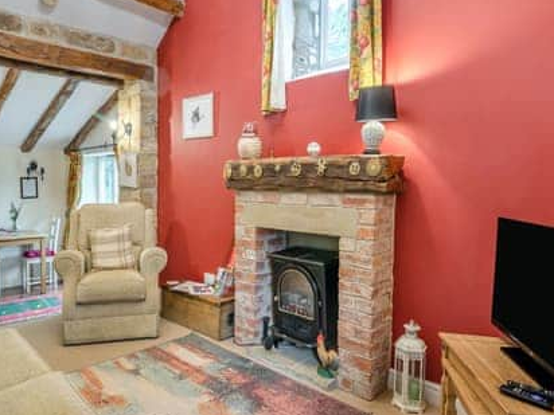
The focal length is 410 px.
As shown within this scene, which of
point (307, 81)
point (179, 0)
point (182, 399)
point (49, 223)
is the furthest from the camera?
point (49, 223)

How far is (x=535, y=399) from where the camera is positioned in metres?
1.38

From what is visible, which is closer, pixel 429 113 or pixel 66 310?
pixel 429 113

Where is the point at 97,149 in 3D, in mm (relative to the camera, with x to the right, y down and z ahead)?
(-2794, -900, 6003)

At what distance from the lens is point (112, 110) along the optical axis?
5.82 m

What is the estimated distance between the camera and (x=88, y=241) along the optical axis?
348 centimetres

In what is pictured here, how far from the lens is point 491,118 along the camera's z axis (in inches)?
88.3

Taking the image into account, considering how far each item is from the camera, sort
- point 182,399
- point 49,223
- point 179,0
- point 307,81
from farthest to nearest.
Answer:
point 49,223 > point 179,0 > point 307,81 > point 182,399

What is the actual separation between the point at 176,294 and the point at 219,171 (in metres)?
1.15

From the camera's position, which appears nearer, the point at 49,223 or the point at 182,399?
the point at 182,399

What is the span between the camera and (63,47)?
135 inches

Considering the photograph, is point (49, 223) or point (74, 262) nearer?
point (74, 262)

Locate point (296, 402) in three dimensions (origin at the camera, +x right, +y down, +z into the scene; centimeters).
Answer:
(10, 110, 239)

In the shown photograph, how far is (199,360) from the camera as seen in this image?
9.27 ft

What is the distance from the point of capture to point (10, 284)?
5.31 metres

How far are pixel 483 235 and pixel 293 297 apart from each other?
1.27 metres

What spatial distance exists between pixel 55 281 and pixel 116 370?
352 centimetres

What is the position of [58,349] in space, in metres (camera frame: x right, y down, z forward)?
(-1.65, 1.07, 2.96)

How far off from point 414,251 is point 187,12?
9.92 feet

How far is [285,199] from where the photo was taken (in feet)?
9.38

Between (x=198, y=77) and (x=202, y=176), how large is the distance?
0.94 meters

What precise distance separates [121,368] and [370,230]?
6.01 feet

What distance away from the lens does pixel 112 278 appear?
3.08 metres
